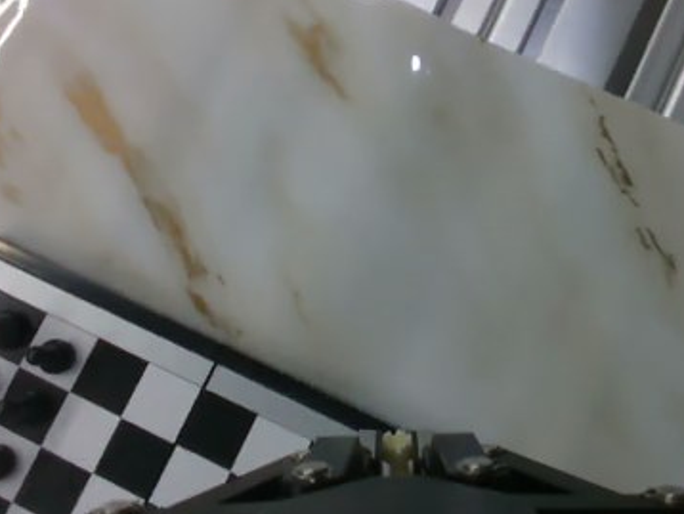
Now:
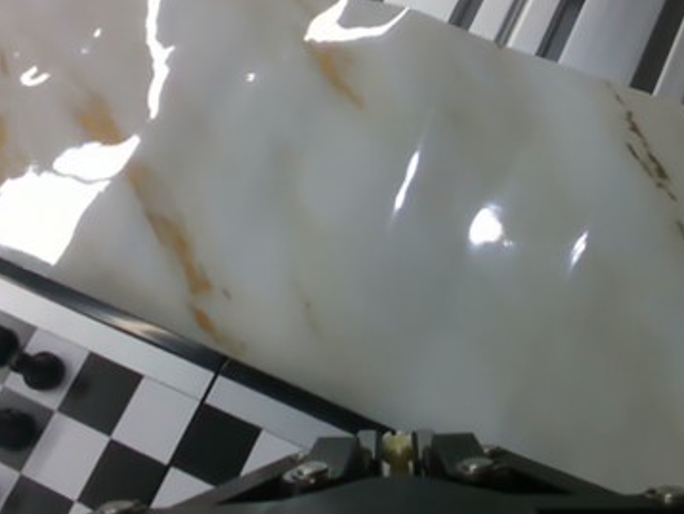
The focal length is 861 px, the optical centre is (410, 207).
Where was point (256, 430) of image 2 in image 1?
[253, 415]
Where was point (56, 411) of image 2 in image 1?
[70, 392]
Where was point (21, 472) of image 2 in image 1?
[42, 446]
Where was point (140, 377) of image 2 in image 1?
[146, 363]
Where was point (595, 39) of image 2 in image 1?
[575, 38]
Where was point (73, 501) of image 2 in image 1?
[90, 473]
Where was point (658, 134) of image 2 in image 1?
[626, 141]
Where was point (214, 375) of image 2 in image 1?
[214, 364]
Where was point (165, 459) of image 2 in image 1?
[171, 438]
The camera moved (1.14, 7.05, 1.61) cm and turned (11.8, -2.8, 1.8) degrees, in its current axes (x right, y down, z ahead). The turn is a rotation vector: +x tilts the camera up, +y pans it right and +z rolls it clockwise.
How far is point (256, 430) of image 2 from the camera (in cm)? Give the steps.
Same point in image 1: (253, 415)
Lens distortion: small
Without the rotation = (253, 415) rotated by (-11.8, 2.8, -1.8) degrees = (296, 618)
Shift in y = 618 - 430 = 188 px
Pixels from centre = 618 - 207 = 411 px
Depth = (focal length * move down - pixels from centre * move ahead) / shift = (861 * 7.05 - 411 * 1.61) / 188 = (6070.05 - 661.71) / 188 = 5408.34 / 188 = 28.8 cm
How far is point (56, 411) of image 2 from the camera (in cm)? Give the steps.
Same point in image 1: (70, 392)
Lens distortion: small
Without the rotation = (70, 392) rotated by (-11.8, 2.8, -1.8) degrees = (105, 594)
Shift in y = 594 - 411 = 183 px
Pixels from centre = 594 - 207 = 387 px
Depth = (focal length * move down - pixels from centre * move ahead) / shift = (861 * 7.05 - 387 * 1.61) / 183 = (6070.05 - 623.07) / 183 = 5446.98 / 183 = 29.8 cm
